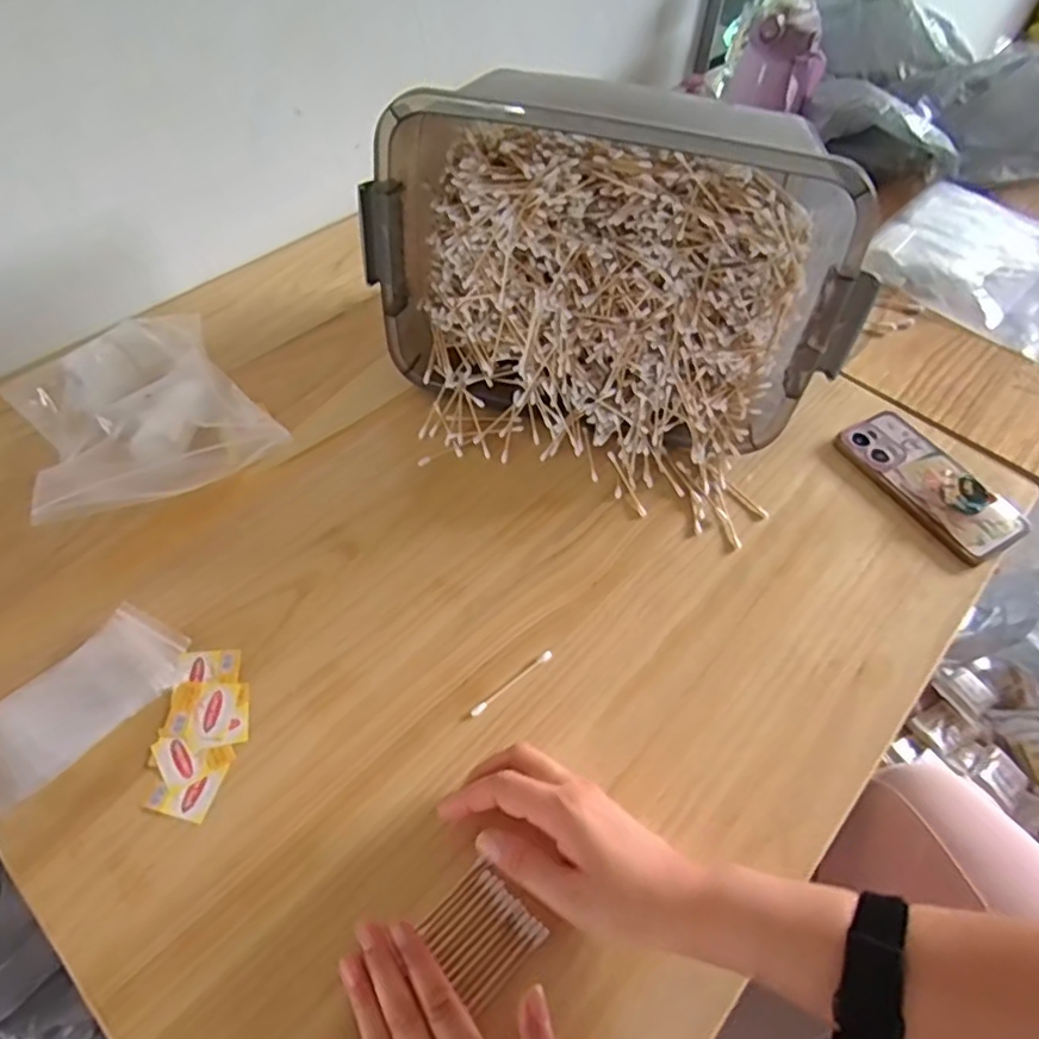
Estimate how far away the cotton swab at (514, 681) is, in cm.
48.9
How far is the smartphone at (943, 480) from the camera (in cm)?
61.7
